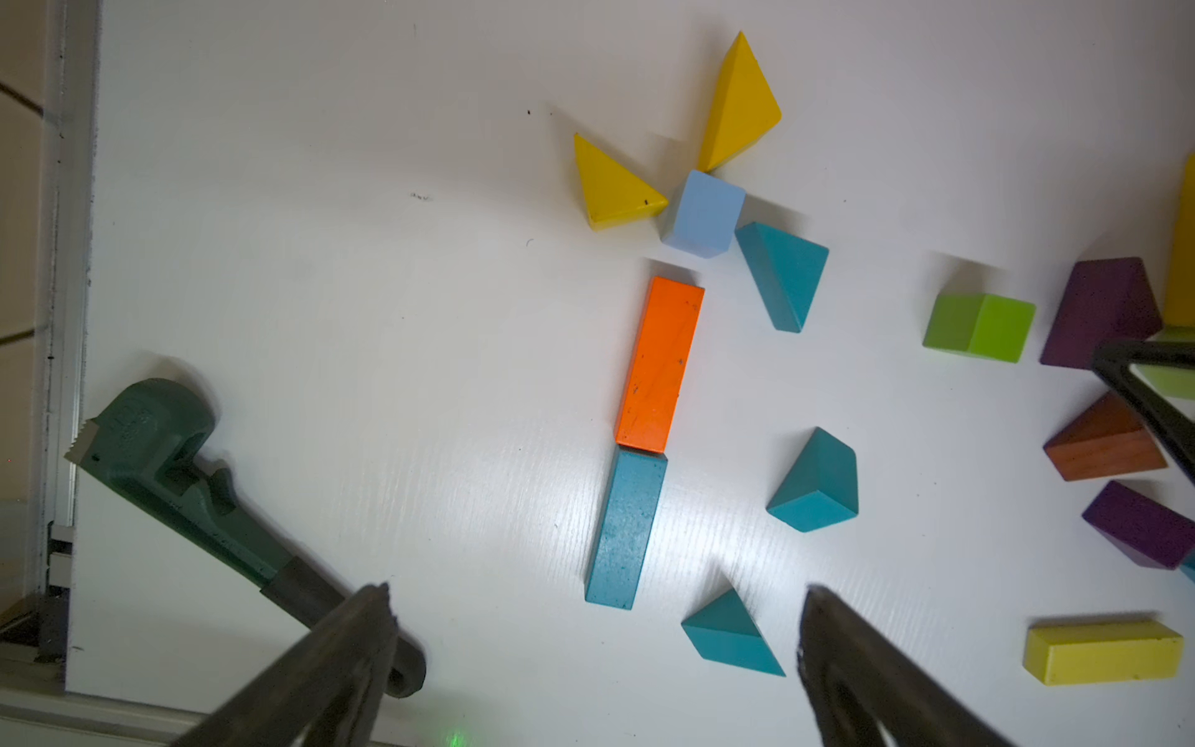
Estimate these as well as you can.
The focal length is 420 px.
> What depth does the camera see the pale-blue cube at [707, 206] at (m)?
0.204
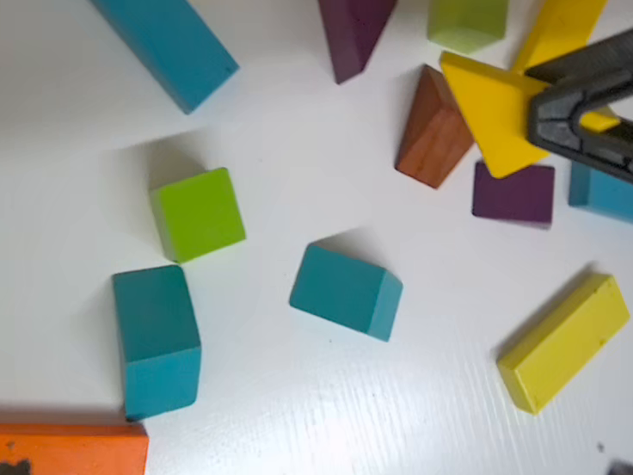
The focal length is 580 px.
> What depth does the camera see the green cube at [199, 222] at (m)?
0.230
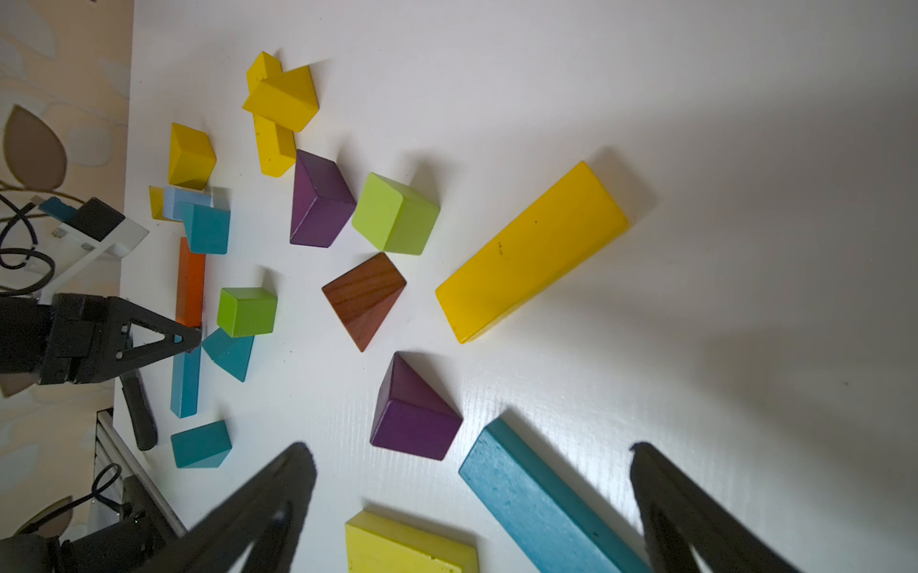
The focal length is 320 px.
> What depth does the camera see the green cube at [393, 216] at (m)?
0.157
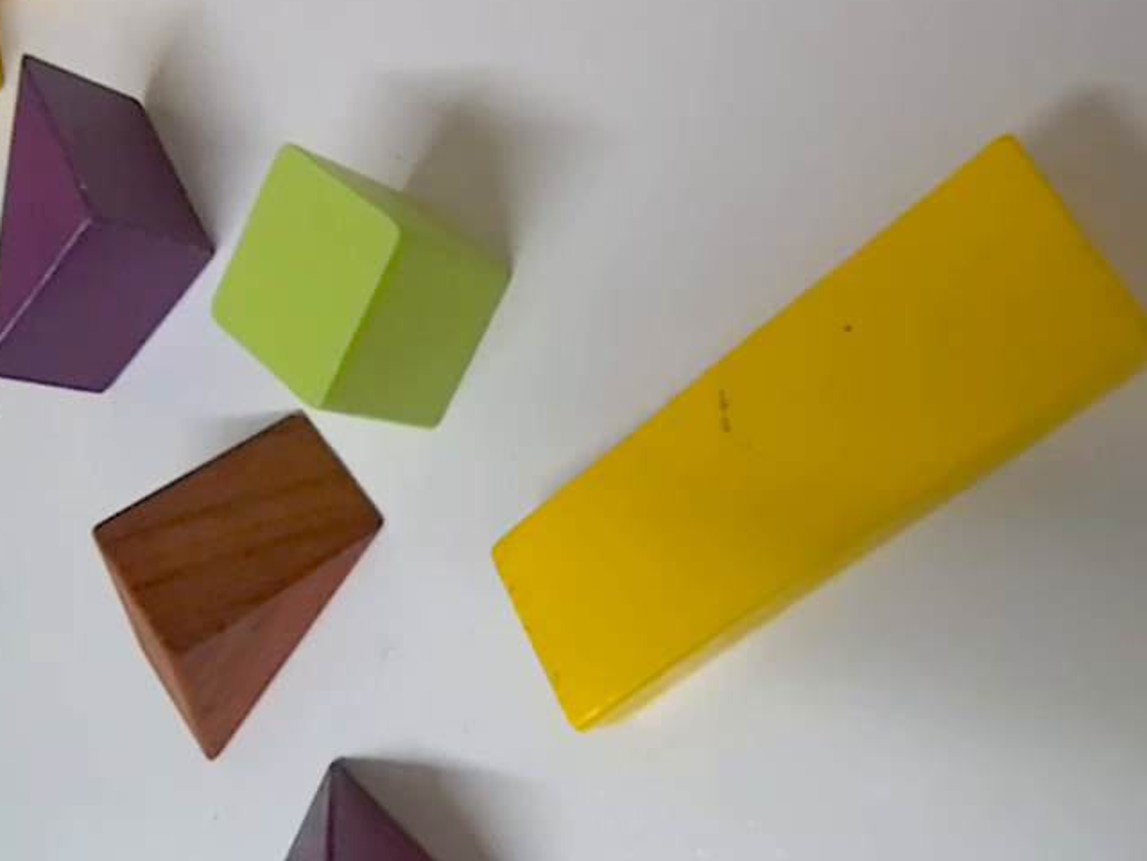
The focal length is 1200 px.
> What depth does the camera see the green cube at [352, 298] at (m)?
0.178
